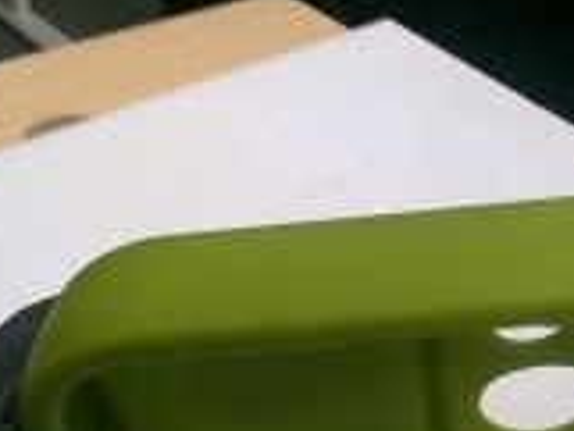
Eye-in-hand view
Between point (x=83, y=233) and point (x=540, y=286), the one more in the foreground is point (x=540, y=286).
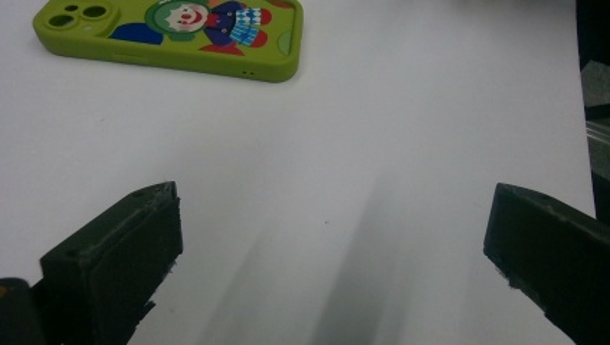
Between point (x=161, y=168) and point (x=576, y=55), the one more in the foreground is point (x=161, y=168).
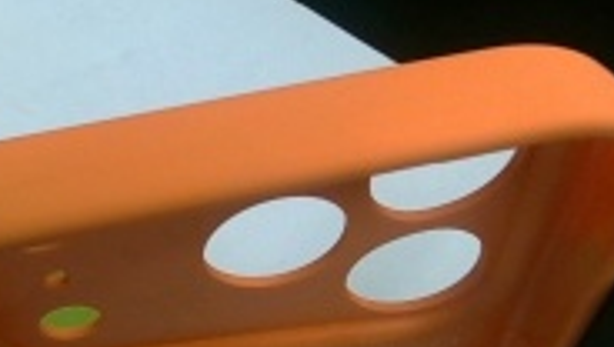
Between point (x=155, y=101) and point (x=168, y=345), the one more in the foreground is point (x=168, y=345).
